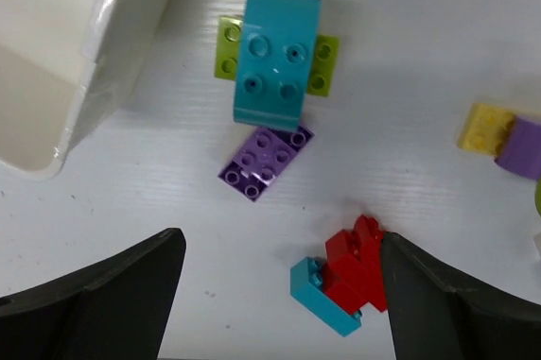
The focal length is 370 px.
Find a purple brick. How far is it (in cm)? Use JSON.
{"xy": [532, 142], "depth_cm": 21.7}
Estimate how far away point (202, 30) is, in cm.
22.5
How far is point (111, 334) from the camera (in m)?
0.093
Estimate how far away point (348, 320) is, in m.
0.292
